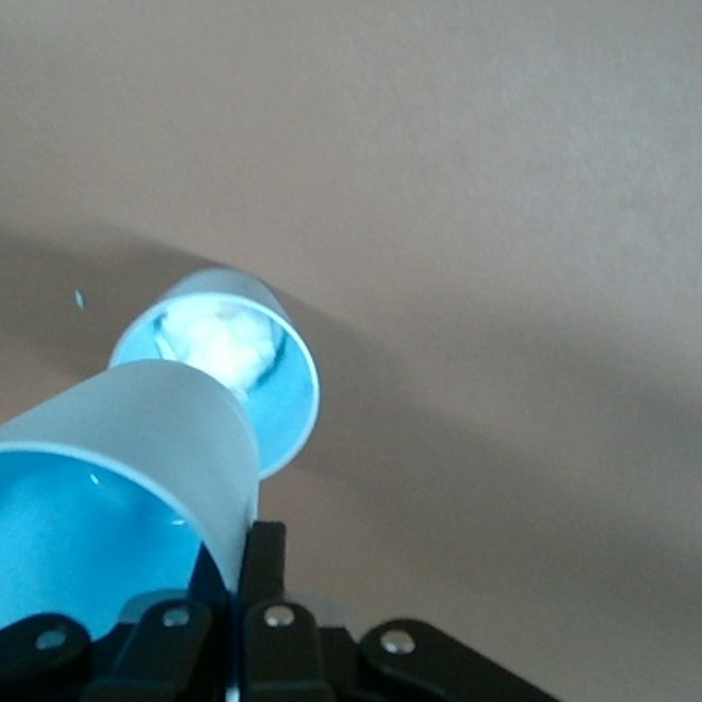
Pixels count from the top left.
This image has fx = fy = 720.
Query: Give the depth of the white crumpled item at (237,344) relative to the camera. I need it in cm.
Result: 31.4
